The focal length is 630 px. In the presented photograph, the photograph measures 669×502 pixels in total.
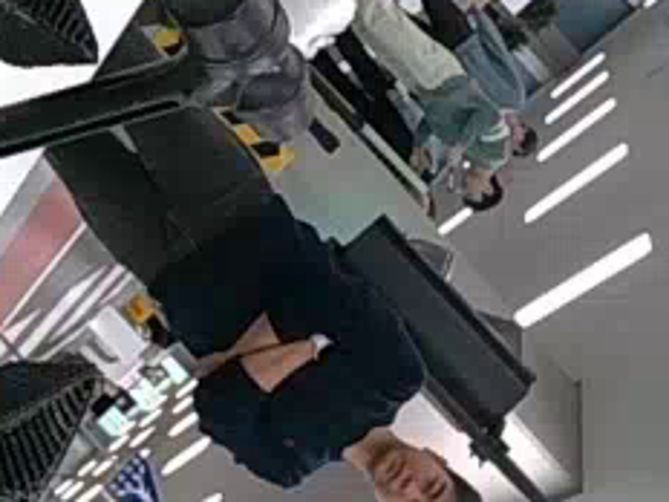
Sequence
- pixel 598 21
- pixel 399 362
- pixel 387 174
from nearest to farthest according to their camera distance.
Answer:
1. pixel 399 362
2. pixel 387 174
3. pixel 598 21

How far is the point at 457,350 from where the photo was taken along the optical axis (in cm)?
198.1

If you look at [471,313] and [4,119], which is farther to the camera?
[471,313]

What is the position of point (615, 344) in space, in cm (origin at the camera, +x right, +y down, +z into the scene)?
(156.0, 51.8, 354.7)

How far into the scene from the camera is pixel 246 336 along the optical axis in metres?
1.29

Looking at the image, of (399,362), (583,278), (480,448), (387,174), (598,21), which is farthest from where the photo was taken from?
(598,21)

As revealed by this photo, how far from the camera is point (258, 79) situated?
162 millimetres

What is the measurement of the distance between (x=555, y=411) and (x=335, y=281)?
2178mm

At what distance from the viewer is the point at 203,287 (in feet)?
4.23

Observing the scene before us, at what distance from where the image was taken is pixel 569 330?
4.08 metres

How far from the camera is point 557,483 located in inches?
111.08

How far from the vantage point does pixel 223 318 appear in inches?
50.58

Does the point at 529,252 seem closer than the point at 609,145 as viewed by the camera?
Yes

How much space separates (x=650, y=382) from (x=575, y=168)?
4555 millimetres

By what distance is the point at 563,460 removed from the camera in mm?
2840

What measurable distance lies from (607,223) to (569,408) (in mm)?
2357

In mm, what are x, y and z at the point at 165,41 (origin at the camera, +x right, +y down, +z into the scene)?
(-718, -890, 2587)

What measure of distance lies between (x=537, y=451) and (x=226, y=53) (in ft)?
9.70

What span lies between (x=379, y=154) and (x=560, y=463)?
1802mm

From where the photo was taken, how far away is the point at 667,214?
439.2 centimetres

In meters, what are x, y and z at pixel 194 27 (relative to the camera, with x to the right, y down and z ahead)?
(-0.031, -0.050, 0.136)

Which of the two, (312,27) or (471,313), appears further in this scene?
(312,27)

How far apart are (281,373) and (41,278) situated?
402.5cm
